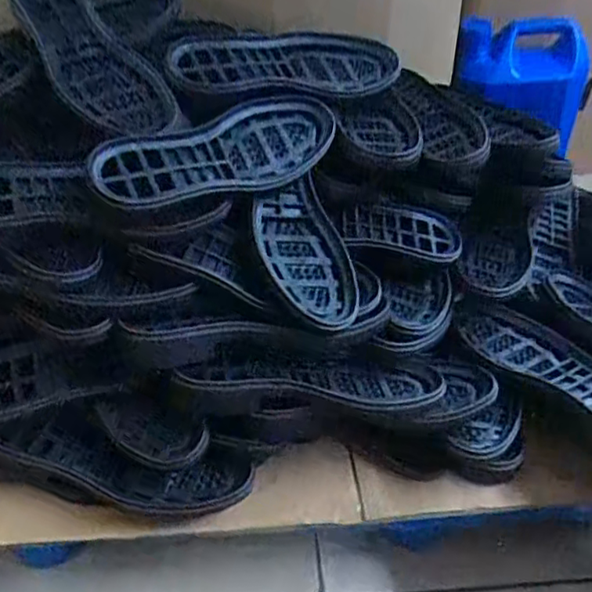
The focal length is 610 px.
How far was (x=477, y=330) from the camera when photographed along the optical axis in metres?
0.69

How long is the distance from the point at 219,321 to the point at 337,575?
0.34 meters

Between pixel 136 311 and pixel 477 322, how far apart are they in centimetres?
37.3

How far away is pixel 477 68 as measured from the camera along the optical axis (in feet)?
2.82

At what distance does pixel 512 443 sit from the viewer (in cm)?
58.5

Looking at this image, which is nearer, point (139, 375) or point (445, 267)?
point (139, 375)

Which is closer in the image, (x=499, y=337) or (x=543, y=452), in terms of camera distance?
(x=543, y=452)

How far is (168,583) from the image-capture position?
2.234ft

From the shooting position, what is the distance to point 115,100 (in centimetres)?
59.1

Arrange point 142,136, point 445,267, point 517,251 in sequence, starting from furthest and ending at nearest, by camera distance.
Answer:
point 517,251, point 445,267, point 142,136

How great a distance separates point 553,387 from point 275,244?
30.8 centimetres

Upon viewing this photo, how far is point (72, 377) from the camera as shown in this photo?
0.56m

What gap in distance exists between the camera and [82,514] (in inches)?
22.82

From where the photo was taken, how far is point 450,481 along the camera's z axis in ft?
1.99

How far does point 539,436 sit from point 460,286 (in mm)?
179

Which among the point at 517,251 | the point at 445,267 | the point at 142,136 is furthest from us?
the point at 517,251

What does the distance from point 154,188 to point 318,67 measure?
262 mm

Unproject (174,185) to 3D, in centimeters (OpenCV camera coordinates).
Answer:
(-10.6, -9.6, 53.4)

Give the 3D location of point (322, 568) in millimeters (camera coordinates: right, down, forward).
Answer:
(30, 310, 695)

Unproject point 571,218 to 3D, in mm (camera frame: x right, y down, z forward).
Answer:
(344, -97, 764)

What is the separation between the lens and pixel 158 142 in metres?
0.55

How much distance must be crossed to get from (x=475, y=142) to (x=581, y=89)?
443mm
